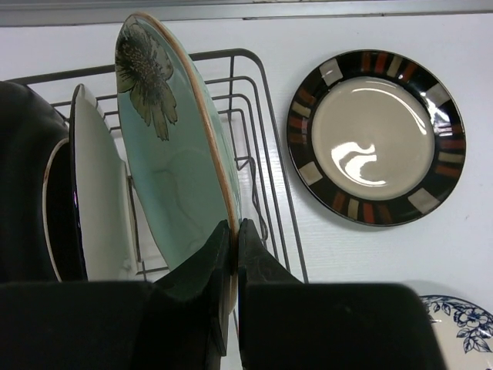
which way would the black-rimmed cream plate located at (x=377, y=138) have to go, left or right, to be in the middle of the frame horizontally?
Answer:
left
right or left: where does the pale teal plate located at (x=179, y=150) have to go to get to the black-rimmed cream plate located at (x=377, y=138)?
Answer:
right
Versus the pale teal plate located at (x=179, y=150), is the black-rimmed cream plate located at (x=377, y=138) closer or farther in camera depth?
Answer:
farther
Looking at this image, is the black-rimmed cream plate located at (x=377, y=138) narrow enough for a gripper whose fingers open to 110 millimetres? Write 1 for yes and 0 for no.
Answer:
0
